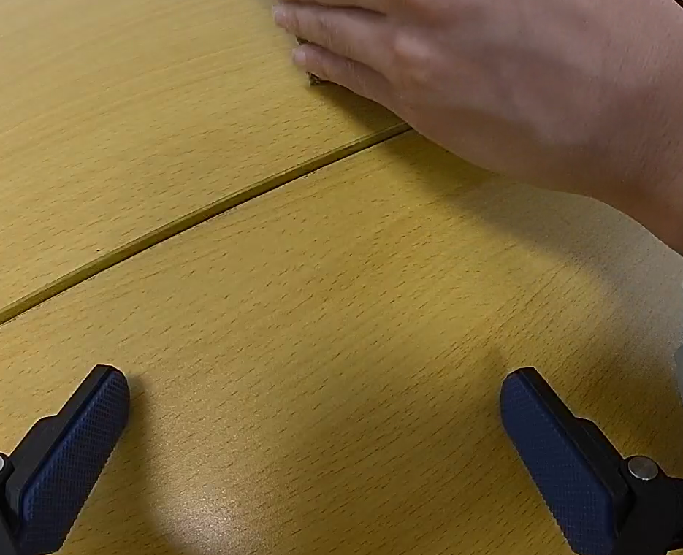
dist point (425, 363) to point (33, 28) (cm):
34.2
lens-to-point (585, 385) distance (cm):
12.5
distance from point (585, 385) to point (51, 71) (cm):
30.1
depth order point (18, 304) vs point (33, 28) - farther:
point (33, 28)
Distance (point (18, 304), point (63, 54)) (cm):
17.8
